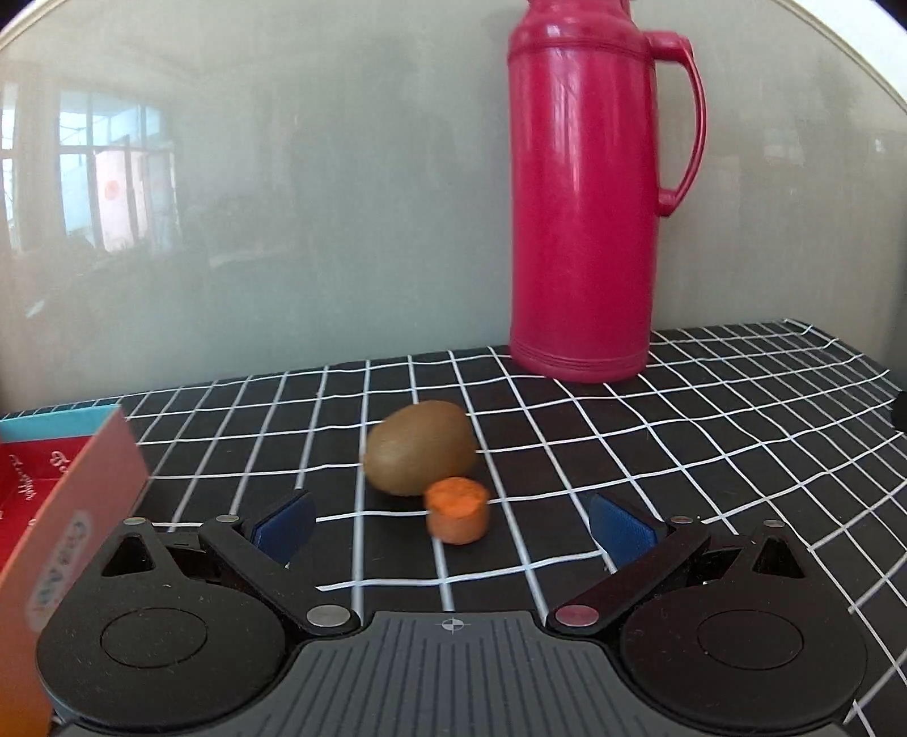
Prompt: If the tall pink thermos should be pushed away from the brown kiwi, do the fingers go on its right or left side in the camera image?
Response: Left.

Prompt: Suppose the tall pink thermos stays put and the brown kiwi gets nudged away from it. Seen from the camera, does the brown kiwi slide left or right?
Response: Left.

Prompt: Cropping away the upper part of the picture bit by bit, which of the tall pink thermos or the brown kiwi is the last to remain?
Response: The brown kiwi.

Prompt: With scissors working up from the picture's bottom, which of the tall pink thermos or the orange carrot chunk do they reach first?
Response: The orange carrot chunk.

